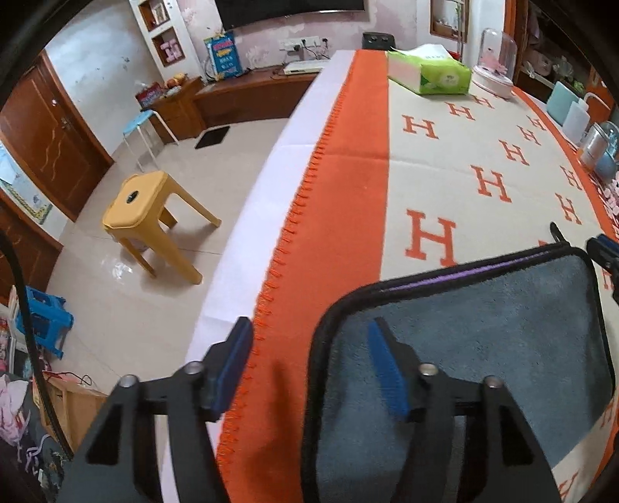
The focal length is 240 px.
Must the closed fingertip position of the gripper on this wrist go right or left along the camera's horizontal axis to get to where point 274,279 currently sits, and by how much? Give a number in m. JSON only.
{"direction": "left", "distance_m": 0.024}

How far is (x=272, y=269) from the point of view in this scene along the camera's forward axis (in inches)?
6.83

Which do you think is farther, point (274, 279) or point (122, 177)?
point (122, 177)

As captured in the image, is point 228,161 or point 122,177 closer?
point 228,161

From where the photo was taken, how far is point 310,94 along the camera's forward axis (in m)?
0.310

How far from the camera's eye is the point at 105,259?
1277 mm

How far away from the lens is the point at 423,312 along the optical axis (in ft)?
0.443

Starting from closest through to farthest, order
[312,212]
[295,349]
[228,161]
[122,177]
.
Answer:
[295,349]
[312,212]
[228,161]
[122,177]

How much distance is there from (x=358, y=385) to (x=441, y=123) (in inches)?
12.53

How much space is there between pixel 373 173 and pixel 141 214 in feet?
2.766

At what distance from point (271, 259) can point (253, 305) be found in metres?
0.036

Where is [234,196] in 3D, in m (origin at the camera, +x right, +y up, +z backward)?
(-0.420, 0.374, -1.283)

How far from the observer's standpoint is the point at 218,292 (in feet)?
0.562

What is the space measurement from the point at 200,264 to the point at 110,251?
3.050ft

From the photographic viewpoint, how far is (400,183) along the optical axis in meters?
0.197

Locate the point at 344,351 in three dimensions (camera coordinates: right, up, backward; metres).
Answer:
(0.021, -0.052, -0.131)

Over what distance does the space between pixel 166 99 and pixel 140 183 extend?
1.185 m

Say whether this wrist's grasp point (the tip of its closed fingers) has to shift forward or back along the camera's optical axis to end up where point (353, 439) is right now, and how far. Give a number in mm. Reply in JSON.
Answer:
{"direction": "back", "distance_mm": 27}

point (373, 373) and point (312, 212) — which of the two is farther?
point (312, 212)

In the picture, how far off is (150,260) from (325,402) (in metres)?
1.426

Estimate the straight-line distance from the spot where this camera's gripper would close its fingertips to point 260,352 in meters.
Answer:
0.043

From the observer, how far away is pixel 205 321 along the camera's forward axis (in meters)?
0.162

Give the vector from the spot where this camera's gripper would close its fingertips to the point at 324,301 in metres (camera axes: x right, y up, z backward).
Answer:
(0.011, 0.009, -0.027)

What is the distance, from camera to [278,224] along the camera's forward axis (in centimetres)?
19.2

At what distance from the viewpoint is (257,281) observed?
0.171 meters

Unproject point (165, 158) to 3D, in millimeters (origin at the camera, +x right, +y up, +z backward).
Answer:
(-1251, 911, -1677)

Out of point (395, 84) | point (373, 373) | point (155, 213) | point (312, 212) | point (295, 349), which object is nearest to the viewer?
point (373, 373)
